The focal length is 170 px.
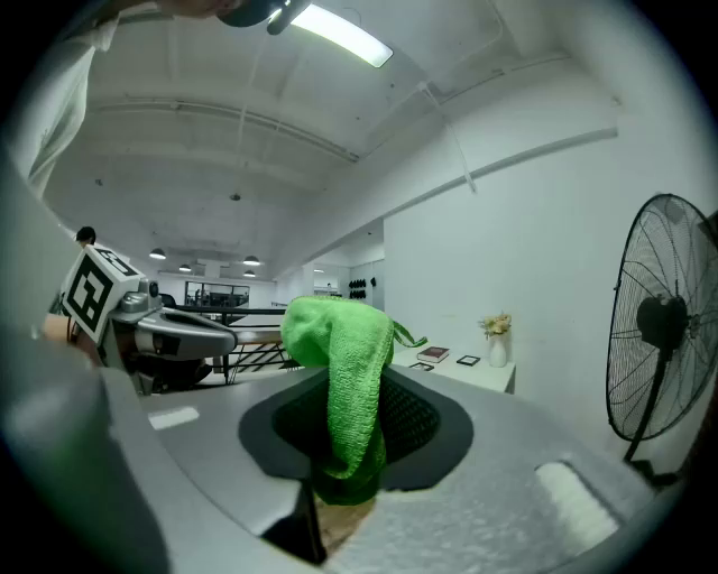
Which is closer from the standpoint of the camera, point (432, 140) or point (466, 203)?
point (466, 203)

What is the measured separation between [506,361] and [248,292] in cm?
753.4

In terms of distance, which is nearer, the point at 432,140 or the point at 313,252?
the point at 432,140

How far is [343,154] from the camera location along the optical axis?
224.5cm

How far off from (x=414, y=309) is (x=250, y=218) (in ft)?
15.967

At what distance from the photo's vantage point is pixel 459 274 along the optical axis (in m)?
1.170

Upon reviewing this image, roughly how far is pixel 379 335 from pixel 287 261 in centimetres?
558.1

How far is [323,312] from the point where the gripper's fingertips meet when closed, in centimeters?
3.8

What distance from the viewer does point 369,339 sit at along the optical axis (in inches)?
3.69

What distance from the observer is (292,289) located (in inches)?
215.10

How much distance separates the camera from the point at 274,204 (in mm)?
3704

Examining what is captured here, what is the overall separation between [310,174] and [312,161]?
0.326 m

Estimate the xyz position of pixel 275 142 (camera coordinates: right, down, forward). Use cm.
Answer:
(-132.3, -218.7, 204.7)

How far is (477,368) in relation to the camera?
81.6 cm

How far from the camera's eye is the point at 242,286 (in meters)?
5.891

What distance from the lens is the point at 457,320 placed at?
1.153 meters

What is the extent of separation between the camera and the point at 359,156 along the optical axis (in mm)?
2310

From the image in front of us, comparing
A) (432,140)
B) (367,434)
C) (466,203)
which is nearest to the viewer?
(367,434)

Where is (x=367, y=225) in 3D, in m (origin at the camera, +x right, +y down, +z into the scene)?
(0.097, -0.738, 2.146)

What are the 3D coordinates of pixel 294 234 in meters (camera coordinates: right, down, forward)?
(-1.994, -1.451, 4.881)

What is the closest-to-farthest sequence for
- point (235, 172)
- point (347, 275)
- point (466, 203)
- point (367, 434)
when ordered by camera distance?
point (367, 434) → point (466, 203) → point (235, 172) → point (347, 275)

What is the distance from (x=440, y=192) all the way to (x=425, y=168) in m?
0.317

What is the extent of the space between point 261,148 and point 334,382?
3382 mm

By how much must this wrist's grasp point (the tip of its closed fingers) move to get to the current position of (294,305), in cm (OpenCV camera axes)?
(-4.5, -3.5, 2.3)

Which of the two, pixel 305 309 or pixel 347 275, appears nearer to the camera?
pixel 305 309

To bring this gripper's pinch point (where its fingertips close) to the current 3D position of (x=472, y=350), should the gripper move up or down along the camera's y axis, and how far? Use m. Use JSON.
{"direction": "down", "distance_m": 0.430}

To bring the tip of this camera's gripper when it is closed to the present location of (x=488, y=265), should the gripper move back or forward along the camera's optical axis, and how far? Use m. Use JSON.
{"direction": "forward", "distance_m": 0.893}
